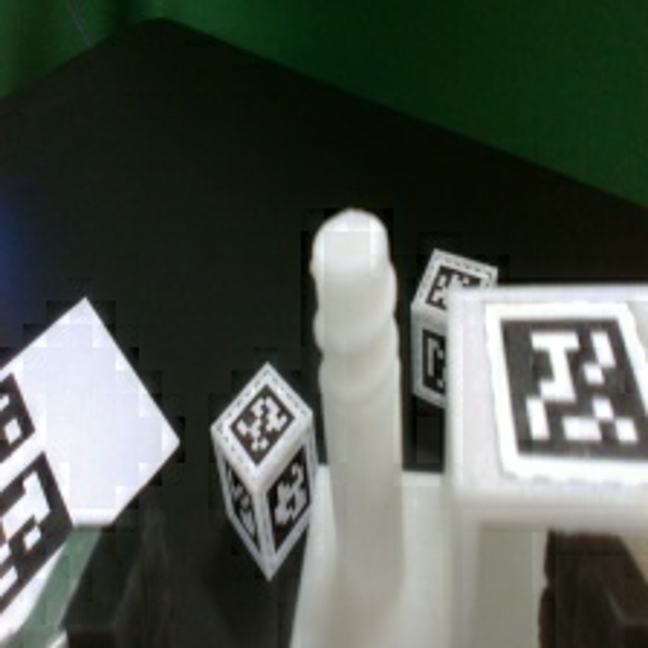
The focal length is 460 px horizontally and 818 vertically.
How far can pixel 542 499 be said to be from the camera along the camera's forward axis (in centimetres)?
6.5

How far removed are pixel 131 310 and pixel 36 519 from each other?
9.9cm

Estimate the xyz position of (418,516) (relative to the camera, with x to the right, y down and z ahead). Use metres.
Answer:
(0.020, 0.025, 0.101)

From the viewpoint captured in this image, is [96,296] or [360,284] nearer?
[360,284]

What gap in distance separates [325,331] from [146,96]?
0.504 metres

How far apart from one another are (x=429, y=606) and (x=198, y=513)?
5.59 inches

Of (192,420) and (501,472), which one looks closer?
(501,472)

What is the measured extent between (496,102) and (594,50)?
6.5 centimetres

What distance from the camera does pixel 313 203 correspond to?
0.337 meters

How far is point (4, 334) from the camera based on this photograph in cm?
30.6

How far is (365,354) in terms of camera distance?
73 millimetres

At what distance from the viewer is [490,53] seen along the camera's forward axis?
1.101 feet

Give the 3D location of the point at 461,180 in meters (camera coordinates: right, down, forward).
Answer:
(0.094, -0.055, 0.324)

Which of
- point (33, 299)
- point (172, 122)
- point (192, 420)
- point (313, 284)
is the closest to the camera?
point (192, 420)

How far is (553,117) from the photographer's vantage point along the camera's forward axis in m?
0.312

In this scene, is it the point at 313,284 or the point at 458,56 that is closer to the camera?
the point at 313,284

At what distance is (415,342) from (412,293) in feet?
0.179

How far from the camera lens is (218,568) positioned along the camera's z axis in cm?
19.1

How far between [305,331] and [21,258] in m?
0.247

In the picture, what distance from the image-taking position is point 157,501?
213 mm

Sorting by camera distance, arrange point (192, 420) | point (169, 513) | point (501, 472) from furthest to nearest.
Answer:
point (192, 420)
point (169, 513)
point (501, 472)

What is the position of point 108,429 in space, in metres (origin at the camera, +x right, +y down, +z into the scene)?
(-0.116, 0.033, 0.242)

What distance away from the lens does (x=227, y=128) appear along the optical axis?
1.422 ft
